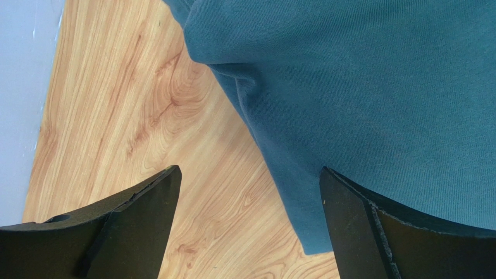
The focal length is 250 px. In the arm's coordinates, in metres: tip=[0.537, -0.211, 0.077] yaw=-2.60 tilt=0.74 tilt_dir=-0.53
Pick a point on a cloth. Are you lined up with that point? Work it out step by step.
Cloth: at (357, 78)
Where the gripper would land if lowered straight down: (268, 159)
Gap right in the image ≈ 0.052 m
Gap up in the image ≈ 0.056 m
Image right, in the arm's axes = (cos(yaw), sin(yaw)) = (cos(-2.60), sin(-2.60)) = (-0.857, -0.516)
Image up, in the arm's axes = (-sin(yaw), cos(yaw)) = (0.516, -0.857)
Move = gap right · image right + gap up · image up = 0.052 · (-0.857, -0.516) + 0.056 · (0.516, -0.857) = (-0.016, -0.075) m
Goal = tip + move = (0.537, -0.211) + (-0.016, -0.075) = (0.521, -0.286) m
Distance to move = √((-0.016)² + (-0.075)²) = 0.077 m
Lined up (within 0.02 m)? 0.077 ≥ 0.02, so no
